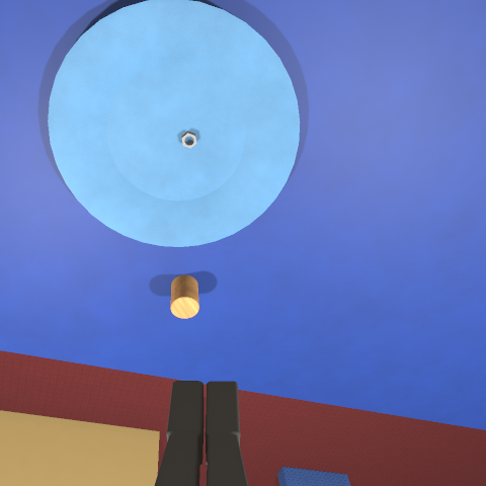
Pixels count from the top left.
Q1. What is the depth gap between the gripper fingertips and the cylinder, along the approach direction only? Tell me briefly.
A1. Close to 26.1cm.

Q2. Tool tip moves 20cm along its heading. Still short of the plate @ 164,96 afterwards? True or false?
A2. True

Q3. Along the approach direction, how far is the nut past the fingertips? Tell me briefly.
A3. Roughly 28.8cm.

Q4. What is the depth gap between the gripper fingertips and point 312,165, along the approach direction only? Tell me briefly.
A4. Point 312,165: 31.0cm.

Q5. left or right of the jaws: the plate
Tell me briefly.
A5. Left, I think.

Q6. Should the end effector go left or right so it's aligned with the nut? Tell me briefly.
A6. Going by the photo, left.

